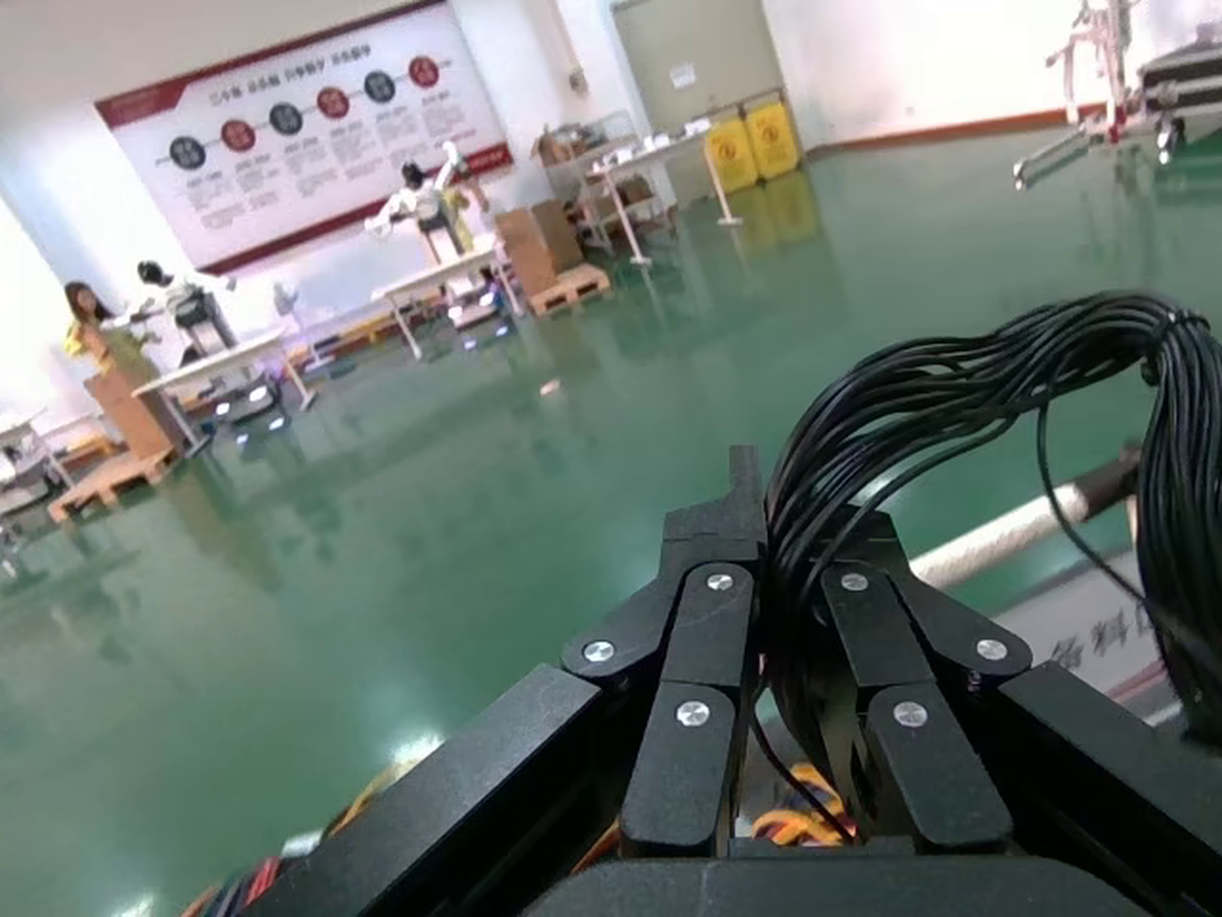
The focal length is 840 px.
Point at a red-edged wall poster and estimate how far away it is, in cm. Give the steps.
Location: (308, 123)
Opposite edges: (147, 187), (484, 86)
Size in pixels = sqrt((484 - 147)**2 + (187 - 86)**2) = 352 px
Physical size ~ 381.6 cm
Depth = focal length * physical size / size in pixels = 840 * 381.6 / 352 = 910.6 cm
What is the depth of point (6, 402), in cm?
768.4
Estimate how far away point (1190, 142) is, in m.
6.455
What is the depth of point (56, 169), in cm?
817.6
